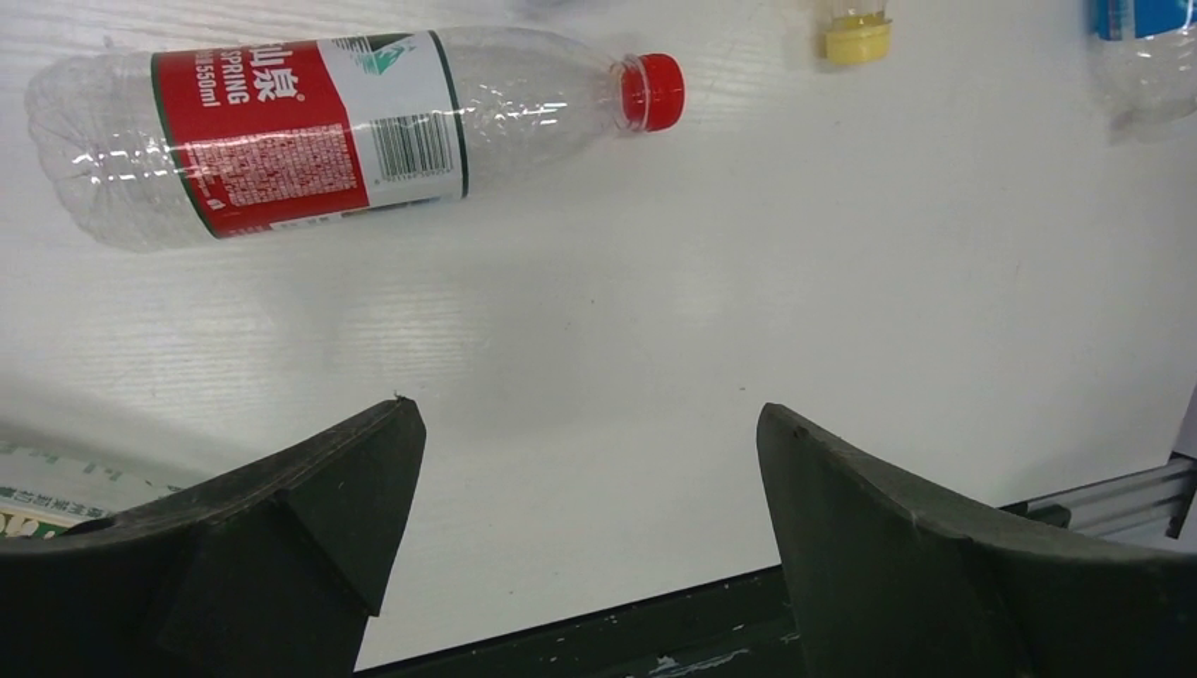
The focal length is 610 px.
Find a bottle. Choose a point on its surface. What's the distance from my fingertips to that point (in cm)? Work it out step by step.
Where the fingertips would meet: at (587, 414), depth ≈ 14.9 cm
Bottle: at (205, 144), depth ≈ 19.1 cm
Forward = object depth − fingertip depth = 19.1 − 14.9 = 4.2 cm
Right of the fingertips ≈ -12.2 cm
Down from the fingertips ≈ -8.0 cm
Distance = √(forward² + right² + down²) = √(4.2² + (-12.2)² + (-8.0)²) = 15.2 cm
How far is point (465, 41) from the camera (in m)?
0.228
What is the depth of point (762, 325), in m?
0.374
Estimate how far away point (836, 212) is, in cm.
36.8
